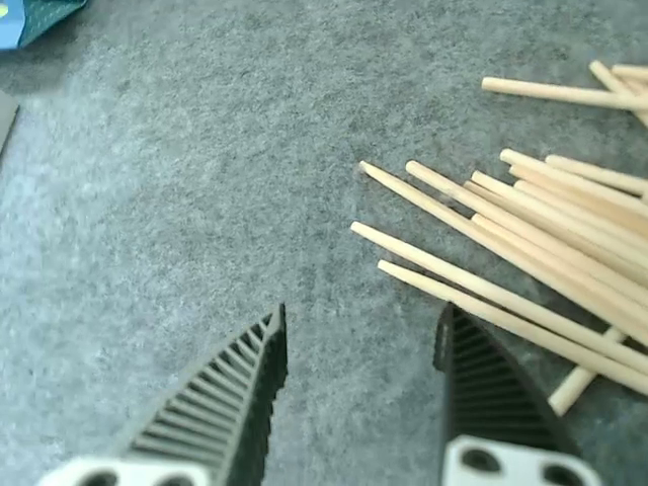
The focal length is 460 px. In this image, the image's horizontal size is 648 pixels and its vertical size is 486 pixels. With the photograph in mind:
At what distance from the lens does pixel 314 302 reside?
0.193 m

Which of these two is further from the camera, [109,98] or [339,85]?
[109,98]

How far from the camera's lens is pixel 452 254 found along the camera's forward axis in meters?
0.182

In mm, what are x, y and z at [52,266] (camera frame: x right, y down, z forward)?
(-147, 12, 250)

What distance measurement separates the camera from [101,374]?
21.3cm

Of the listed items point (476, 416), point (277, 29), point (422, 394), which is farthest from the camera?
point (277, 29)

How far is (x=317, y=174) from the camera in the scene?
216 mm

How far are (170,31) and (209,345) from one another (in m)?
0.213

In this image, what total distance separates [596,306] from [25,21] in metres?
0.361

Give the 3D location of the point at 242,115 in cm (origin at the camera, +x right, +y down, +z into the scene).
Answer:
(-4.3, -6.9, 24.7)

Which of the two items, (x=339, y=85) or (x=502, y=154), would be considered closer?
(x=502, y=154)

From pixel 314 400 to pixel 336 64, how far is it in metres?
0.168

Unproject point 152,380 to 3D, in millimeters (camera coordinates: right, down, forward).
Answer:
(-75, 60, 204)

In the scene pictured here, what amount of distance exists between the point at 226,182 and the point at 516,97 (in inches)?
5.57

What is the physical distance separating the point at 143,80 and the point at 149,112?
30 millimetres

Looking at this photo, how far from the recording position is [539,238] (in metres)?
0.166

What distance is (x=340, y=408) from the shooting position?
0.173 m

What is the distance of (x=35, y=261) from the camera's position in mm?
256

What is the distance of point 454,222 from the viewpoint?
0.181m

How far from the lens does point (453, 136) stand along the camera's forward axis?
0.664 feet

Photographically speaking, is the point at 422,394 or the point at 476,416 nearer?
the point at 476,416

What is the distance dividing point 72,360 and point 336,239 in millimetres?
142

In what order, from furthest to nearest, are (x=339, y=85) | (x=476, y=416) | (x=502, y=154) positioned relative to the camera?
(x=339, y=85)
(x=502, y=154)
(x=476, y=416)
